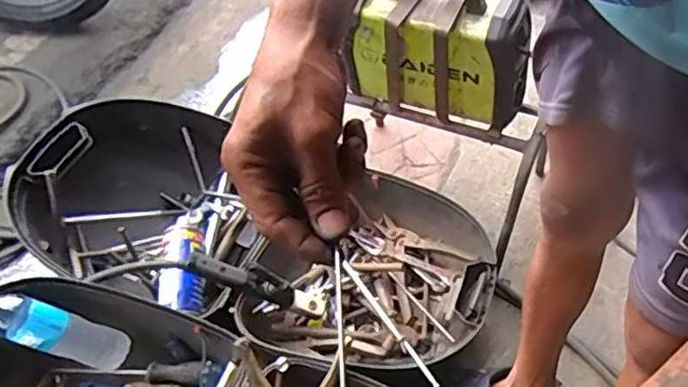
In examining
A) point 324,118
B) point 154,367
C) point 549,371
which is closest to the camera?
point 324,118

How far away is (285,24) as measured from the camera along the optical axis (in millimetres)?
351

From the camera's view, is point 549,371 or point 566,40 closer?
point 566,40

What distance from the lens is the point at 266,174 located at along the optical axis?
34.9 cm

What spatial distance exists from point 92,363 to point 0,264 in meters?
0.618

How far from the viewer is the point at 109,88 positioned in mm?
1906

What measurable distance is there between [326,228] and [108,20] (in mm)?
1944

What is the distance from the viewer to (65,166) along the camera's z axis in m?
1.144

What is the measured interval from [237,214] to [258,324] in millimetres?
228

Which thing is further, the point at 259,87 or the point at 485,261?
the point at 485,261

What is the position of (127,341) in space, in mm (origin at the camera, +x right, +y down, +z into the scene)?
(-332, 235, 1033)

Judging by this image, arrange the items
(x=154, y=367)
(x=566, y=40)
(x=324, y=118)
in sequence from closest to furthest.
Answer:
(x=324, y=118) → (x=566, y=40) → (x=154, y=367)

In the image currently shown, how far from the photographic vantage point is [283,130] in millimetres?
342

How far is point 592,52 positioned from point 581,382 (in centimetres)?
69.4

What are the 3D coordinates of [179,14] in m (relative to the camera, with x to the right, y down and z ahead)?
(-0.520, -0.583, 2.153)

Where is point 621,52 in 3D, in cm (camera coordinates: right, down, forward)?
(23.8, -12.0, 50.0)

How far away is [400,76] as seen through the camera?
106.3 cm

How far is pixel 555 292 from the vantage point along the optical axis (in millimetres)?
792

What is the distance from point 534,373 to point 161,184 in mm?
784

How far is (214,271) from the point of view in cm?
101.7

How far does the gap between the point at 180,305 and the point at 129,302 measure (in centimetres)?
8.0

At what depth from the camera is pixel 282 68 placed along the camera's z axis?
341mm

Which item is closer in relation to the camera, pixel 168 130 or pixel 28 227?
pixel 28 227
